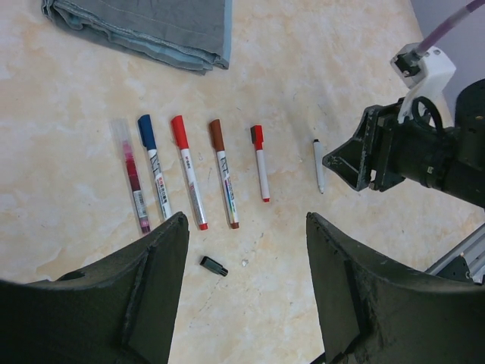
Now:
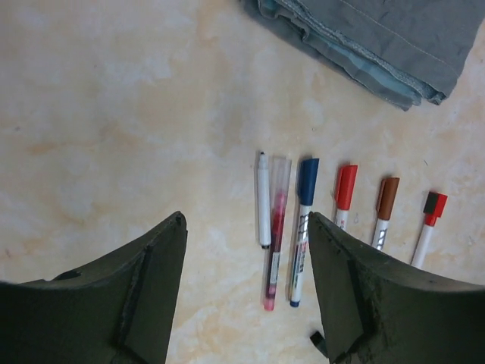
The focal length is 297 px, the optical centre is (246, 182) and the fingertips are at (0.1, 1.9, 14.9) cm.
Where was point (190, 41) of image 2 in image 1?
[21, 52]
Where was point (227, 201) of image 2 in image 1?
[86, 161]
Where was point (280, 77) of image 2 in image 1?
[102, 67]
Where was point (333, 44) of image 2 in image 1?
[132, 39]
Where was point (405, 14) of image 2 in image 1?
[168, 11]
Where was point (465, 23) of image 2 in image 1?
[210, 11]
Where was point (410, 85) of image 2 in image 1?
[196, 55]
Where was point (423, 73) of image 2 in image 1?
[197, 43]
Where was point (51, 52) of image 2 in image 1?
out of view
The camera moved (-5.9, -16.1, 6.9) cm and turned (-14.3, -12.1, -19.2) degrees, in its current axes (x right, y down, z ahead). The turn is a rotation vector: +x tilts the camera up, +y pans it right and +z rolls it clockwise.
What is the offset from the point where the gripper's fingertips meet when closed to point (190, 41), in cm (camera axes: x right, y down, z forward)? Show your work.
Match in image 1: (21, 52)
Lens distortion: small
With the camera's turn undone = (21, 52) rotated by (14.3, 12.1, 19.2) degrees = (145, -90)
Disparity in y = -90 - 41 = -131 px
Pixels from centre = -90 - 182 = -272 px
Depth = (focal length · move down - pixels from centre · move ahead) / disparity = (297 · (-16.1) - (-272) · 6.9) / (-131) = (-4781.7 - (-1876.8)) / (-131) = -2904.9 / (-131) = 22.2 cm
Right of the camera = (x - centre x) · depth / focal length = (190 - 246) · 22.2 / 297 = -4.2 cm
Down from the camera = (y - centre y) · depth / focal length = (41 - 182) · 22.2 / 297 = -10.5 cm
From the fingertips = (right, down, depth) - fingertips = (-4.2, -10.5, 22.2) - (0.1, 1.9, 14.9) = (-4.3, -12.4, 7.3) cm
Between the fingers? no
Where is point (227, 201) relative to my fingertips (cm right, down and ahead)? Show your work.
Match in image 1: (86, 161)
Lens distortion: small
With the camera's turn undone = (86, 161) rotated by (14.3, 12.1, 19.2) degrees = (178, 48)
Disparity in y = 48 - 201 = -153 px
Pixels from centre = 48 - 182 = -134 px
Depth = (focal length · move down - pixels from centre · move ahead) / disparity = (297 · (-16.1) - (-134) · 6.9) / (-153) = (-4781.7 - (-924.6)) / (-153) = -3857.1 / (-153) = 25.2 cm
Right of the camera = (x - centre x) · depth / focal length = (227 - 246) · 25.2 / 297 = -1.6 cm
Down from the camera = (y - centre y) · depth / focal length = (201 - 182) · 25.2 / 297 = 1.6 cm
From the fingertips = (right, down, depth) - fingertips = (-1.6, 1.6, 25.2) - (0.1, 1.9, 14.9) = (-1.7, -0.3, 10.3) cm
Between the fingers? no
